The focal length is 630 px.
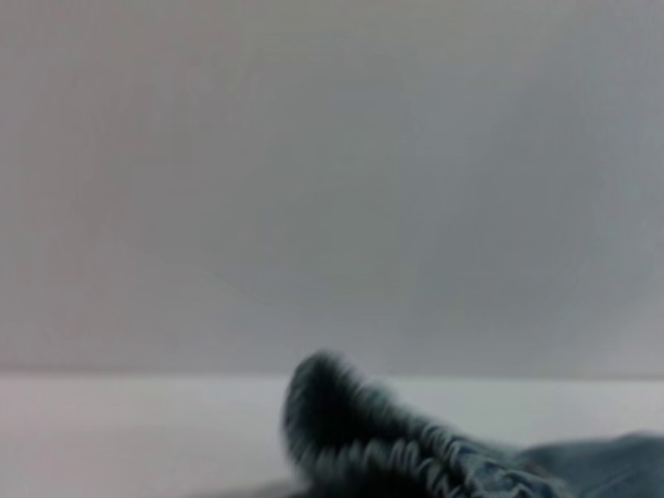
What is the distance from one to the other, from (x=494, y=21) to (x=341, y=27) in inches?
3.96

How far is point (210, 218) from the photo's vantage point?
340mm

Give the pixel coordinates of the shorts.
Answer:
(591, 468)

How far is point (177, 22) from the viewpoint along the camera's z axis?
0.952 ft

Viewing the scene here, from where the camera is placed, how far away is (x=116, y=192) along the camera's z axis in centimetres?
31.1

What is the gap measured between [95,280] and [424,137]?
0.203 meters

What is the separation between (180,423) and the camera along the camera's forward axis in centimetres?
35.2

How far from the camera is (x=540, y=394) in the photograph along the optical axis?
1.877 ft

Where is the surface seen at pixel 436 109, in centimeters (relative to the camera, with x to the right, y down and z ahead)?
(6.5, -8.4, 37.3)

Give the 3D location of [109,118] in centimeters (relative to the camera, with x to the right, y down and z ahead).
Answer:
(-9.9, -6.2, 29.4)

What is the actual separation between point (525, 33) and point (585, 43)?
5.9 cm

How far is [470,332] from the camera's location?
498 millimetres

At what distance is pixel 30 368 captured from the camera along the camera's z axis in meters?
0.344

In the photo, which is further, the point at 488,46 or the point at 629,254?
the point at 629,254

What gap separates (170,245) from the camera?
33.9 cm

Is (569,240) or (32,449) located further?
(569,240)

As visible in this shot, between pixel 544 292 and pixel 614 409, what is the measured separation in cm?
17.6
